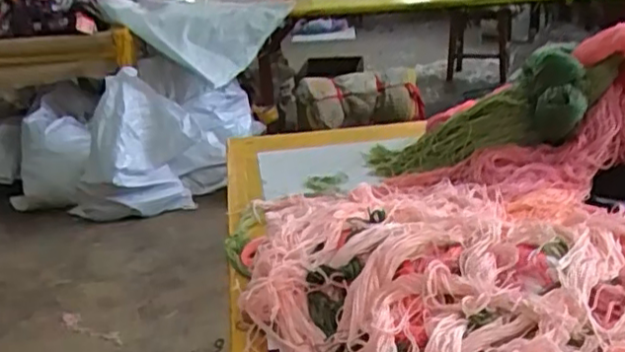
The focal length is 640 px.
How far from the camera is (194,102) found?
7.904 ft

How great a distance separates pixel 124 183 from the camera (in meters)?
2.201

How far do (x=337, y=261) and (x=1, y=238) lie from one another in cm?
205.1

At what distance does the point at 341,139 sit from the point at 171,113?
1.269 m

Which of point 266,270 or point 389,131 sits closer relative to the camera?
point 266,270

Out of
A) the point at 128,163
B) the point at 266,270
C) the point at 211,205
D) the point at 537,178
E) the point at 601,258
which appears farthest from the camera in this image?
the point at 211,205

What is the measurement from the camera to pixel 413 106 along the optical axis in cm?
226.4

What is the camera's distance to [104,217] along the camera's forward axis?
7.724 ft

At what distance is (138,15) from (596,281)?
2.006 metres

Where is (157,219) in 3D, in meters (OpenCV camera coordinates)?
(-0.573, 0.161, 2.374)

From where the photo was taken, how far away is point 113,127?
2257mm

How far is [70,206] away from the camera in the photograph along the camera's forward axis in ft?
7.879

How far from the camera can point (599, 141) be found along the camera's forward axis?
811mm

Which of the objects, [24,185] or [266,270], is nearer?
[266,270]

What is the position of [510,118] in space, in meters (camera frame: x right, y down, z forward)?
(0.265, -0.076, 0.857)

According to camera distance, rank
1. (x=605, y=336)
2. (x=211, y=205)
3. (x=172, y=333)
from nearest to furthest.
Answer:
(x=605, y=336)
(x=172, y=333)
(x=211, y=205)

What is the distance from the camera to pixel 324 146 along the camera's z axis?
1.051 meters

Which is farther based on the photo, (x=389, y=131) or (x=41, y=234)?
(x=41, y=234)

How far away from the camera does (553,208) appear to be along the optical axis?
747 mm

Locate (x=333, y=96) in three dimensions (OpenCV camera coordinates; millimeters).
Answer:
(70, -270, 2175)

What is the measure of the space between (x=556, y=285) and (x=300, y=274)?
223 millimetres

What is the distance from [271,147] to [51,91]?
1788 millimetres

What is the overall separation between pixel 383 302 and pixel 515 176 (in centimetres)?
35.9
